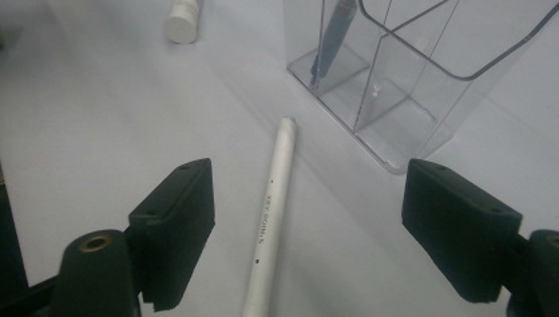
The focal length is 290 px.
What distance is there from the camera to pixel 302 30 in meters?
0.187

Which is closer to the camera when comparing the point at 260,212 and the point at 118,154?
the point at 260,212

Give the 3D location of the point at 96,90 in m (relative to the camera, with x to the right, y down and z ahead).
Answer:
(-0.149, -0.056, 0.235)

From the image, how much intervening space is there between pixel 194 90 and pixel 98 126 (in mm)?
77

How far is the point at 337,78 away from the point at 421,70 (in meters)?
0.064

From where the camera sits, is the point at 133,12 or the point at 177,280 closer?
the point at 177,280

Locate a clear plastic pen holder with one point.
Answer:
[423, 84]

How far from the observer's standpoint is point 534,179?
18.3 centimetres

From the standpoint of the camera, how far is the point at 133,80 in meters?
0.240

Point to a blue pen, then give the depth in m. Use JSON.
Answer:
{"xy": [336, 32], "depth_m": 0.159}

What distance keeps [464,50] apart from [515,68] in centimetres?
10.6

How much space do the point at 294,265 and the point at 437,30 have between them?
6.11 inches

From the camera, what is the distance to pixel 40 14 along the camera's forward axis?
28.7cm

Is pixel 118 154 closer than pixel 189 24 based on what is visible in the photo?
Yes

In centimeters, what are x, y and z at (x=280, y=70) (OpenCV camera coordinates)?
(0.0, -7.3, 24.0)

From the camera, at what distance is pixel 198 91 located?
9.10 inches

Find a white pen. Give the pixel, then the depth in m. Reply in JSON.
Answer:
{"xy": [273, 213], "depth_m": 0.167}

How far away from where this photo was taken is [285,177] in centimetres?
18.1

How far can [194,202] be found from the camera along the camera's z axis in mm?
80

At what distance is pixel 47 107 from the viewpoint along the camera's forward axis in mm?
228
